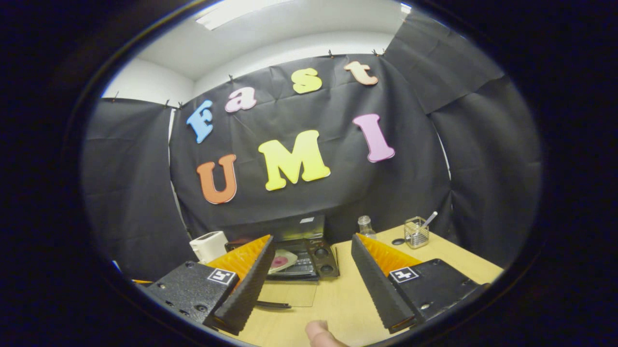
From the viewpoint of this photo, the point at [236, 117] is 0.84 m away.
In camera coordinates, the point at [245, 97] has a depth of 0.84 m.
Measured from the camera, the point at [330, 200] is 0.77 m away.
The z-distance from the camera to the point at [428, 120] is 0.70 m.
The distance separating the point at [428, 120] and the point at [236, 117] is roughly 1.23 m.
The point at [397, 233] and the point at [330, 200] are 0.38 m apart.
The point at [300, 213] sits 0.78 m from the camera.
